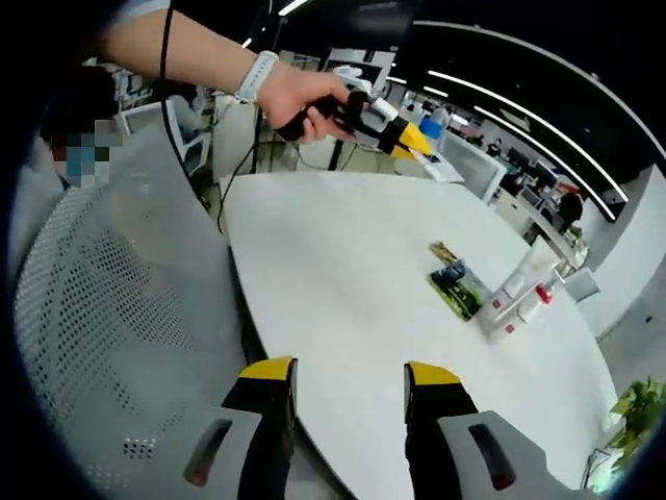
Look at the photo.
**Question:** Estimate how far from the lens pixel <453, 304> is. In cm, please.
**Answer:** 35.1 cm

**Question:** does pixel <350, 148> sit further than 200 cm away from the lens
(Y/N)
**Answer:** Y

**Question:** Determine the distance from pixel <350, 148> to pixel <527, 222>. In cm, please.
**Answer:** 274.9 cm

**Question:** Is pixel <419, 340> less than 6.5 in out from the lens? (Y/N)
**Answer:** N

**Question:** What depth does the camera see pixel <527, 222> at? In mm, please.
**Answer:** 1707 mm

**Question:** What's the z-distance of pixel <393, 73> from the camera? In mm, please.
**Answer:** 3913 mm

